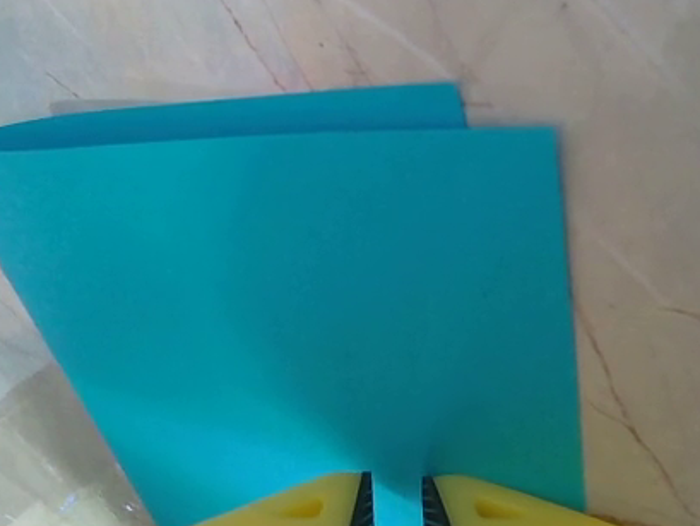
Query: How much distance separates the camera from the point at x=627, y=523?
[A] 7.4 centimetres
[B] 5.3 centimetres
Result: A
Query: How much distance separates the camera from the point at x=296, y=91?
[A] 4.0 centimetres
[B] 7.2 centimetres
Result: B
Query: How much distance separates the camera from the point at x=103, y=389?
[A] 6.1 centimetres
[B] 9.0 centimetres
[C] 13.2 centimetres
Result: C
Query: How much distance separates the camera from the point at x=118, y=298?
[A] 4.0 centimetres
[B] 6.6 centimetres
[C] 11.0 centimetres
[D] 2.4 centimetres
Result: C
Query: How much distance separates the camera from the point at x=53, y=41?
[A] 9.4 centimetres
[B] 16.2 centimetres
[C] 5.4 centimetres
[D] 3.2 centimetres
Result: A
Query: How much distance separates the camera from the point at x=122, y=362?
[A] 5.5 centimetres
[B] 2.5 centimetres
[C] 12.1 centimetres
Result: C
